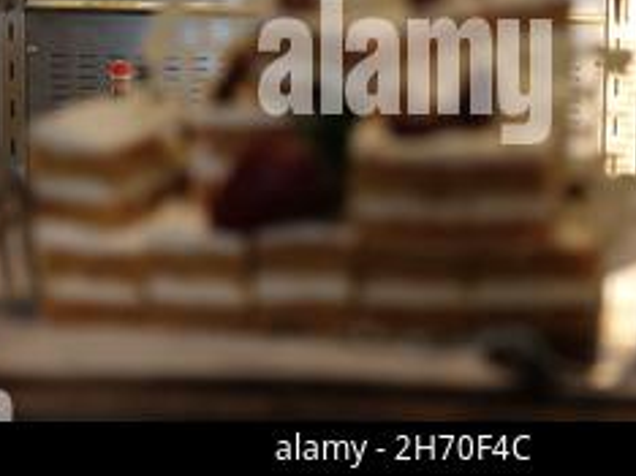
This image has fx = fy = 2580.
the cake slice at pixel (104, 159) distance from lens (metres):
1.3
